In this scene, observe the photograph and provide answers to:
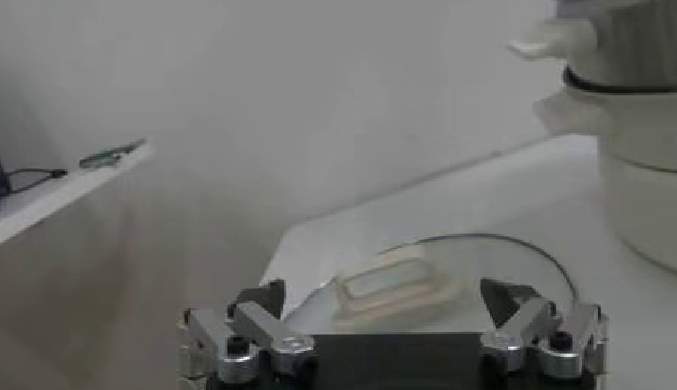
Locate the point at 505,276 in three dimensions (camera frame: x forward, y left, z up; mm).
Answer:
(428, -148, -72)

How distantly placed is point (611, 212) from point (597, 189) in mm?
118

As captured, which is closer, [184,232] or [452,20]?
[452,20]

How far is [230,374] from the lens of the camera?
0.161 metres

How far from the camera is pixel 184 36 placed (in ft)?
2.377

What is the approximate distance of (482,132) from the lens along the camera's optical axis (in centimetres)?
71.4

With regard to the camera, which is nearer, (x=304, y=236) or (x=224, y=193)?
(x=304, y=236)

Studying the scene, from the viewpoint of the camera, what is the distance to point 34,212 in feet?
1.556

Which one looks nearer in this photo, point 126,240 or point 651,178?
point 651,178

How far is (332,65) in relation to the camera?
70.9 centimetres

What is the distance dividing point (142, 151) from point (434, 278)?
42.1 centimetres

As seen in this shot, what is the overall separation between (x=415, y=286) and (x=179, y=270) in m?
0.582

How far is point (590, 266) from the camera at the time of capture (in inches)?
15.56

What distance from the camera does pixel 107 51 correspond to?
74.9cm

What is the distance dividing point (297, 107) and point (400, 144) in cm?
16.7

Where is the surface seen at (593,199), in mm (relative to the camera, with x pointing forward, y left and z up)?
(490, -261, -5)

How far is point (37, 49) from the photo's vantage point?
30.09 inches

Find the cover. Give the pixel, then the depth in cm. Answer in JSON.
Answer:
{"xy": [391, 319], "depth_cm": 42.1}
